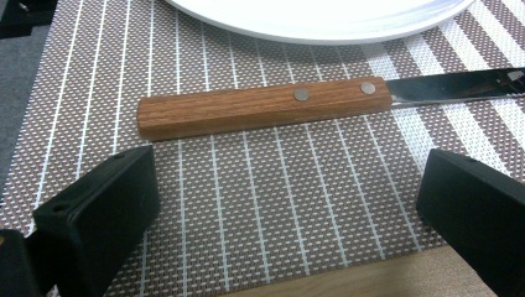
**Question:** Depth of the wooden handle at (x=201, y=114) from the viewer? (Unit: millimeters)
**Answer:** Roughly 98 mm.

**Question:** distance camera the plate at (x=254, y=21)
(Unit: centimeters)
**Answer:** 11.4 cm, roughly.

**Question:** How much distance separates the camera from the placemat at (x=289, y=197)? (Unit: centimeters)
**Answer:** That's 9.6 cm.

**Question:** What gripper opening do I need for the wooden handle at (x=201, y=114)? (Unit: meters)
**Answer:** 0.015 m wide.

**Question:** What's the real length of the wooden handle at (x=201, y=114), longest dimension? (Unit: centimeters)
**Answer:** Approximately 9.6 cm.

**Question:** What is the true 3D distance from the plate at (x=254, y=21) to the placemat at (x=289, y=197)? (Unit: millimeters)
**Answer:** About 75 mm.

